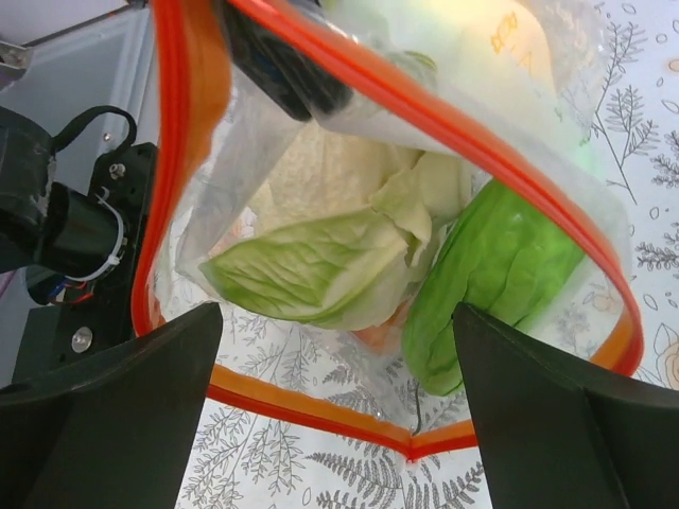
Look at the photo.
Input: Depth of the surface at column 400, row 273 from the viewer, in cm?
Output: Approx. 14.1 centimeters.
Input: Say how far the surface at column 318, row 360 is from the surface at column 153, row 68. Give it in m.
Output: Approx. 0.352 meters.
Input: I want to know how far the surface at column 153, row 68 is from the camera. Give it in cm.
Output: Approx. 42.0 centimeters.
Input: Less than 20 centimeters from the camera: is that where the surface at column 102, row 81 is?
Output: No.
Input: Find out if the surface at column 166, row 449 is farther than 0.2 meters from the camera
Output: No.
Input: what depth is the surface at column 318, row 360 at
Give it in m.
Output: Approx. 0.258 meters.
